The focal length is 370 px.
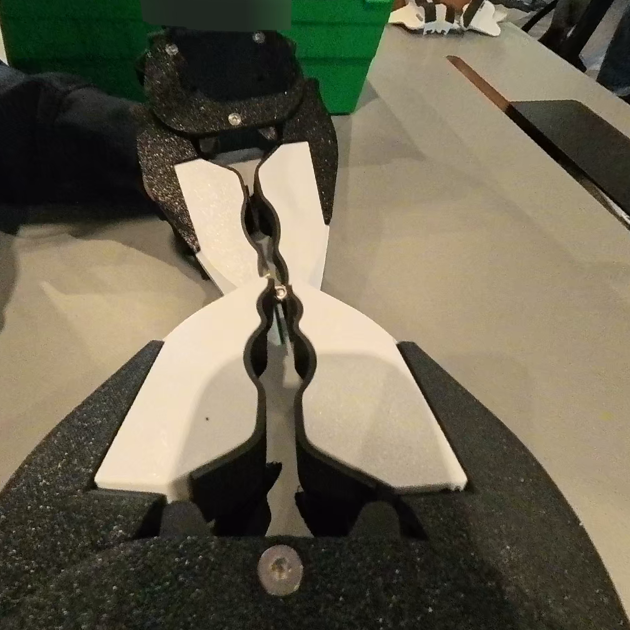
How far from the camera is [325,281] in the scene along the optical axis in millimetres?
247

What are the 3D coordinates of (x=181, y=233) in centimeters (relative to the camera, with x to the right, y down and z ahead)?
(-5.9, -3.6, 15.9)

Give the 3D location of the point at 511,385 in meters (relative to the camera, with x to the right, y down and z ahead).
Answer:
(0.109, 0.040, 0.224)

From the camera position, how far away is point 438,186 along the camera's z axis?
0.33 metres

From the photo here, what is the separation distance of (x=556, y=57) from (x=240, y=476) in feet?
2.28

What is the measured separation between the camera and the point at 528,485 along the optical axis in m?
0.07

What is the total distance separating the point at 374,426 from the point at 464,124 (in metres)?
0.41

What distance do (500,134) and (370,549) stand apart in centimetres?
44.1

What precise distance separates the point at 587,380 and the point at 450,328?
8.1 cm

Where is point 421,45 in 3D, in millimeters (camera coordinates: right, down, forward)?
(135, -352, 505)

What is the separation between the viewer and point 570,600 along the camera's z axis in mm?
53

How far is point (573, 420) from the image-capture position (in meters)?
0.22

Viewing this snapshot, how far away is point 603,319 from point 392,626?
0.29 m

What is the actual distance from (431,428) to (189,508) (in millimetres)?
46

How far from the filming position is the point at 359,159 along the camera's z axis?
33.3cm

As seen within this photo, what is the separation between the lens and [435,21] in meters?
0.52

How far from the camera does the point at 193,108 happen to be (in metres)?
0.16

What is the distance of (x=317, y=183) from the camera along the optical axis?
174mm
